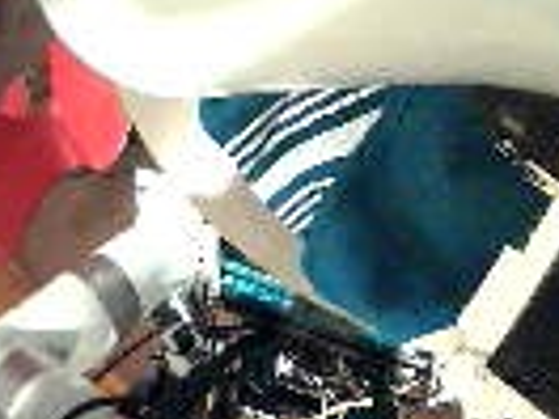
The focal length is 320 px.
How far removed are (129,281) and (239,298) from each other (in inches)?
6.87

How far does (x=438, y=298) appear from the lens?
0.463 feet

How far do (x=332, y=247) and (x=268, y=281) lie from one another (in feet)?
0.93

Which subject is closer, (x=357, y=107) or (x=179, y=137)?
(x=357, y=107)

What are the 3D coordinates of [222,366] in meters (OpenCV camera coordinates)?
(-0.076, 0.173, 0.359)

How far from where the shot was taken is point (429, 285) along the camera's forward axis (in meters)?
0.14

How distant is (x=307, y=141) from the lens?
0.16 meters

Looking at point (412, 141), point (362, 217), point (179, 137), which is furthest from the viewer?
point (179, 137)

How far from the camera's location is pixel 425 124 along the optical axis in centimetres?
10.7

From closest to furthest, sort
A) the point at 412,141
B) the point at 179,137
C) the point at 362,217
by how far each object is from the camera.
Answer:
the point at 412,141, the point at 362,217, the point at 179,137

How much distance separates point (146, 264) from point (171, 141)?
14.1cm

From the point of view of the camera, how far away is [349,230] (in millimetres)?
160

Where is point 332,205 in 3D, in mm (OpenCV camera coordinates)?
(26, -3, 165)

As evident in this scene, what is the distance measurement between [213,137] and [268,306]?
34.1cm

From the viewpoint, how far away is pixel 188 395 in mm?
302

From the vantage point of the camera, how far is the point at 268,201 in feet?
0.65

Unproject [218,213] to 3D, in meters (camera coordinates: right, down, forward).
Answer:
(-0.060, 0.003, 0.333)

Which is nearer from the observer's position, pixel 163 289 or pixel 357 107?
pixel 357 107

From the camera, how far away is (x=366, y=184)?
0.14m

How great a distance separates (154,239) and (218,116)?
285 millimetres

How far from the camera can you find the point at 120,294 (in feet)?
1.14

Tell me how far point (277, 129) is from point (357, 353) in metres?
0.38

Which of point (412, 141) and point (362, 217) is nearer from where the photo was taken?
point (412, 141)
